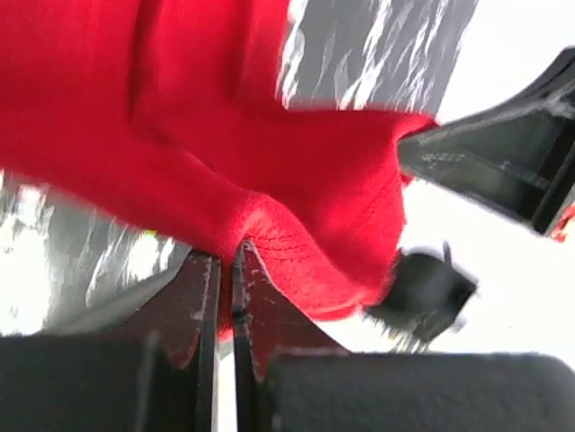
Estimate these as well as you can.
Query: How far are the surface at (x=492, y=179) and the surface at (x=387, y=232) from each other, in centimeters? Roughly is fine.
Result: 7
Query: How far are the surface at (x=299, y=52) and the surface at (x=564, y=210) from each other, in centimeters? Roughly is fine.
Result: 20
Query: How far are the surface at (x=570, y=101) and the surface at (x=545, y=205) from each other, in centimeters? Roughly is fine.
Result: 5
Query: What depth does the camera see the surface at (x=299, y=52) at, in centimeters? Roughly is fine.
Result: 37
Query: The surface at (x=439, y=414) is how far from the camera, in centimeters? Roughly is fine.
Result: 3
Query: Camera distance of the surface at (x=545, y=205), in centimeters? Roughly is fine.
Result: 28
